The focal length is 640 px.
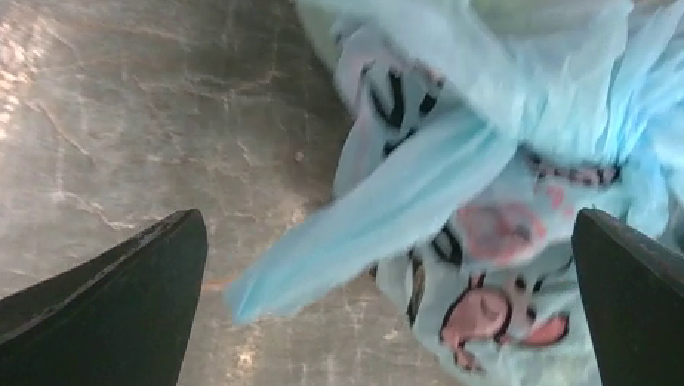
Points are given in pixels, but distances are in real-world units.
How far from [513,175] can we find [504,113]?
2.5 centimetres

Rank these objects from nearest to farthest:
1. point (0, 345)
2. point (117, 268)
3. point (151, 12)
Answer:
point (0, 345) < point (117, 268) < point (151, 12)

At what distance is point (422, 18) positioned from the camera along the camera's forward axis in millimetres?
189

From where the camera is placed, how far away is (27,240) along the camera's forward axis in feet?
0.883

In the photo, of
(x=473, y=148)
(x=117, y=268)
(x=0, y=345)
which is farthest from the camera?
(x=473, y=148)

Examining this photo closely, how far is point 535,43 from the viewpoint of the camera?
196 millimetres

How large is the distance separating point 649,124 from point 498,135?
0.179ft

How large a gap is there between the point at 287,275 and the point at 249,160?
0.104 m

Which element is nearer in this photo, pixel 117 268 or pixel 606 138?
pixel 117 268

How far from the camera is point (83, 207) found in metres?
0.273

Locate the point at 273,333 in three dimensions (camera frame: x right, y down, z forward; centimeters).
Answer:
(-3.2, 6.6, 31.2)

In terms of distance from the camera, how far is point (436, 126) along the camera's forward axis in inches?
7.90

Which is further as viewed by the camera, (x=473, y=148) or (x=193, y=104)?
(x=193, y=104)

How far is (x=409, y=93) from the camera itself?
8.03 inches

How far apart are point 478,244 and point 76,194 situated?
0.164m

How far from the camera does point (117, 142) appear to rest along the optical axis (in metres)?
0.270

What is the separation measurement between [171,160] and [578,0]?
0.576ft

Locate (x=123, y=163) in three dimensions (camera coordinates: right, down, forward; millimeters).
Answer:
(-89, -13, 273)

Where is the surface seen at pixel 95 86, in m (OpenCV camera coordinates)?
(-0.098, -0.043, 0.262)

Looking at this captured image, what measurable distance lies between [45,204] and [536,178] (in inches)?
7.57

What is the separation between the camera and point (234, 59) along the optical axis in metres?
0.276

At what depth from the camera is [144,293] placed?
117 millimetres

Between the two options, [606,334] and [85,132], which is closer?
[606,334]
